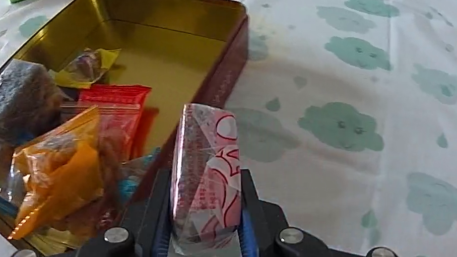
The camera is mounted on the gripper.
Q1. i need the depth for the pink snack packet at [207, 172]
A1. 10.0 centimetres

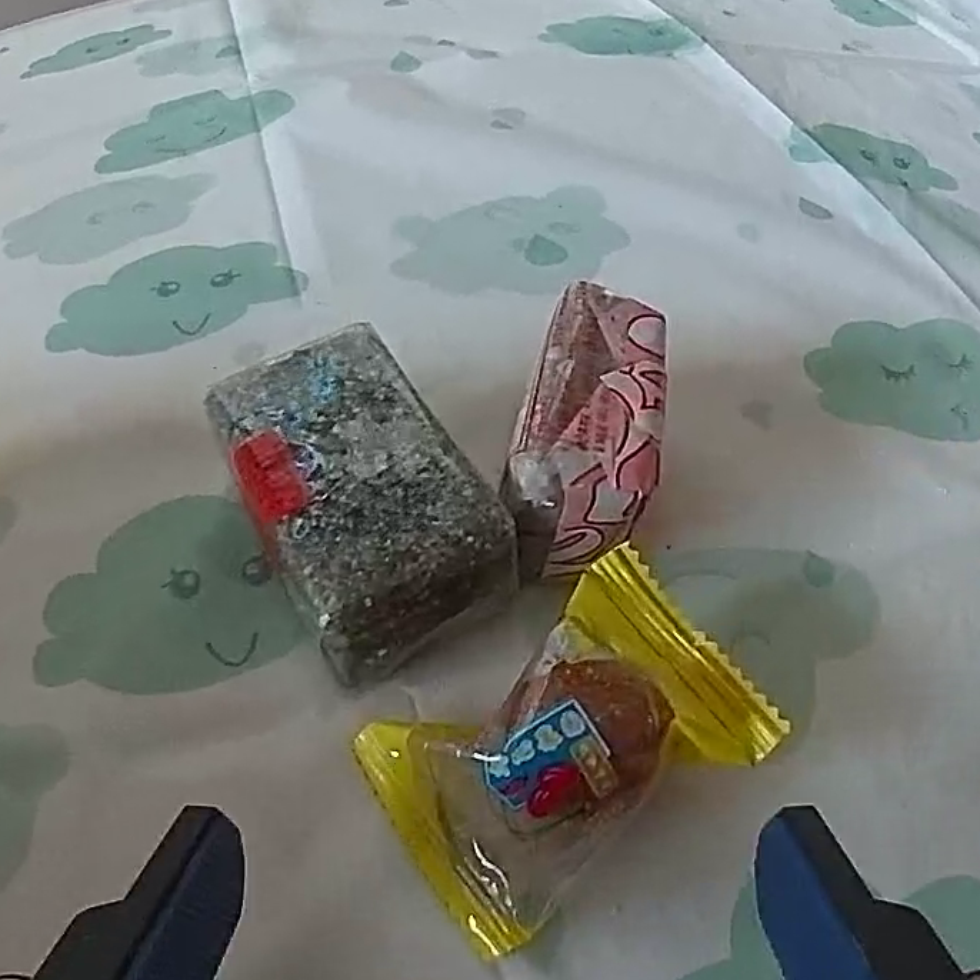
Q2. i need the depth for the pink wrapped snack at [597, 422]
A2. 14.6 centimetres

